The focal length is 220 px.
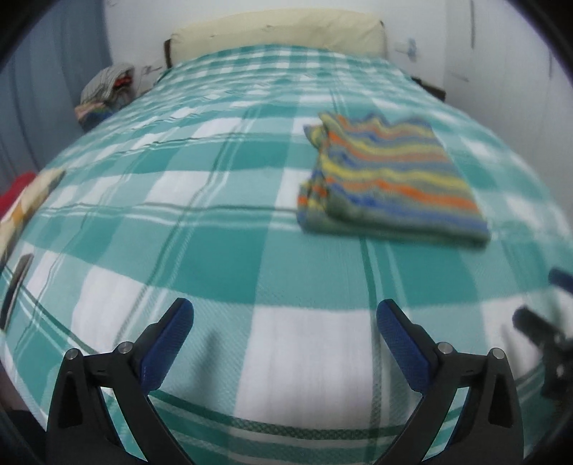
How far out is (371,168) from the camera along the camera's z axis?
0.686 feet

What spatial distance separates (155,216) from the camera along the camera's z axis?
206 millimetres

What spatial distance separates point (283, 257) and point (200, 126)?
0.355m

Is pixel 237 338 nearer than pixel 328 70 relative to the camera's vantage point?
Yes

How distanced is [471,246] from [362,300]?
13.1 centimetres

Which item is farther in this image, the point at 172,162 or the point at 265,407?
the point at 172,162

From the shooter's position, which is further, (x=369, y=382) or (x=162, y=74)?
(x=162, y=74)

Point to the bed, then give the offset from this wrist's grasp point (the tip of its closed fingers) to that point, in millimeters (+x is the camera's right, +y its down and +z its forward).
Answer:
[222, 250], offset (-48, -24, 39)

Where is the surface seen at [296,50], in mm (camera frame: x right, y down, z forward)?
(80, -1201, 1042)

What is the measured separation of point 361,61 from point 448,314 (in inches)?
59.67

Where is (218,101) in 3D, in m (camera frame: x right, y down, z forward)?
(-0.186, -0.390, 0.529)

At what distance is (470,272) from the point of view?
136mm

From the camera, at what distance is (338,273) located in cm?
14.9

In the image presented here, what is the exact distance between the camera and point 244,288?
0.480ft

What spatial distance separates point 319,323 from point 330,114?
0.933 feet

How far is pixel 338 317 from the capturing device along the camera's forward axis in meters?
0.128

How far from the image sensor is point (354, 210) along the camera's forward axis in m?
0.161

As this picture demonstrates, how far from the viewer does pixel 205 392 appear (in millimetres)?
98
